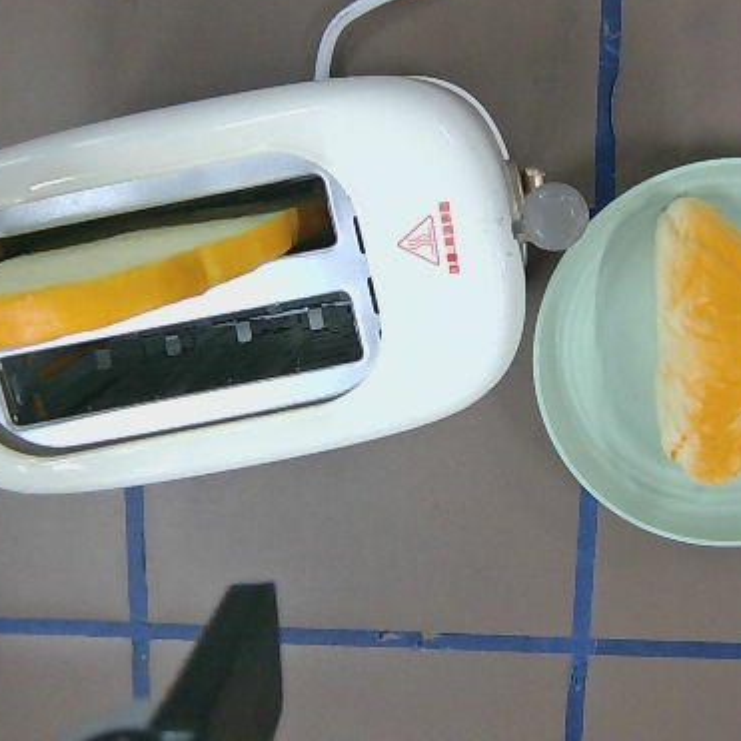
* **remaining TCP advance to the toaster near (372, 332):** 167 mm
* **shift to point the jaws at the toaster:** 52 mm to the left; 18 mm up
